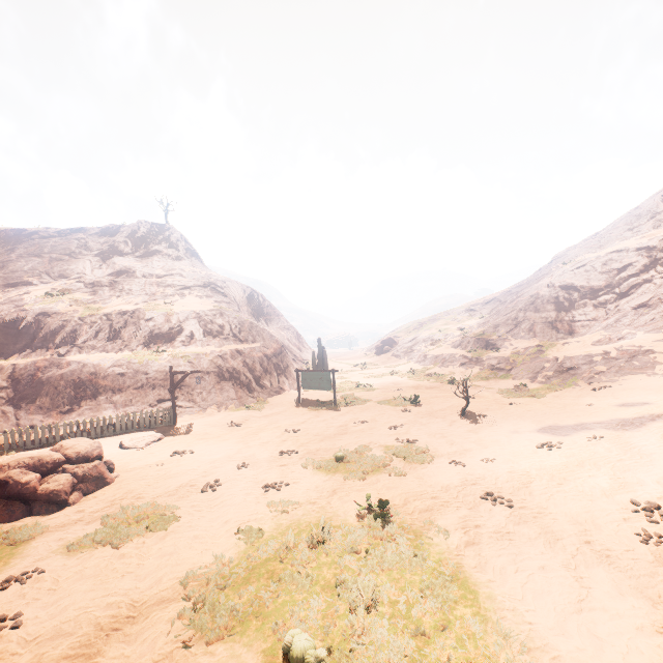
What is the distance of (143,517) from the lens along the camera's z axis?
8203 mm

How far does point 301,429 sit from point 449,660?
11346 millimetres

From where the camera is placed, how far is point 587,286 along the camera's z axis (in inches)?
1129

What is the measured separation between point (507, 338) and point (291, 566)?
30.3 meters

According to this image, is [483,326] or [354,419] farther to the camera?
[483,326]

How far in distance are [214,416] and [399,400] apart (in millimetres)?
10697

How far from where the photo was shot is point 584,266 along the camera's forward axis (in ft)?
99.3

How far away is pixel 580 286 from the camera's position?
96.1ft

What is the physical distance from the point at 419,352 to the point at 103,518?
37.7m

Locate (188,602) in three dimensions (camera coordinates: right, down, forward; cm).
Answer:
(-241, 455, 557)

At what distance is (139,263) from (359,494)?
3956 cm

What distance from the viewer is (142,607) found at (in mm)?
5508

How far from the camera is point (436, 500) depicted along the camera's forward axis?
27.3ft

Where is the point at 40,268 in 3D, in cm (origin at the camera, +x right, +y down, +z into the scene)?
(-3016, -650, 3441)

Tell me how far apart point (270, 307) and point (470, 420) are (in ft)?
122

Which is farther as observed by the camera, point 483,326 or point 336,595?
point 483,326

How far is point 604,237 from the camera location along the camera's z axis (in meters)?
39.4

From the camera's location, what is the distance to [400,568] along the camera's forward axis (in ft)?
19.8

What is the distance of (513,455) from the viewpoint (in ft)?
35.5

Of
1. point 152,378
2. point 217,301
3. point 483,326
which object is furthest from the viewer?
point 483,326

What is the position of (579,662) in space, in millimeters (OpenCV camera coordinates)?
(3198, 4267, 4273)

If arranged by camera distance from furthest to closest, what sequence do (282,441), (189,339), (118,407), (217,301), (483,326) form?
(483,326), (217,301), (189,339), (118,407), (282,441)
